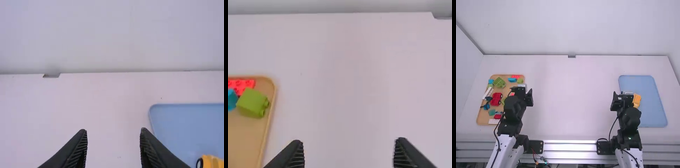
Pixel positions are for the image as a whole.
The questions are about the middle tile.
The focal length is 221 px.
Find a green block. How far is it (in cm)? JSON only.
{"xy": [252, 103], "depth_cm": 31.7}
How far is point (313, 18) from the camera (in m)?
0.502
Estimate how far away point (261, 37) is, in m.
0.457
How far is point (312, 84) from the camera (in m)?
0.373
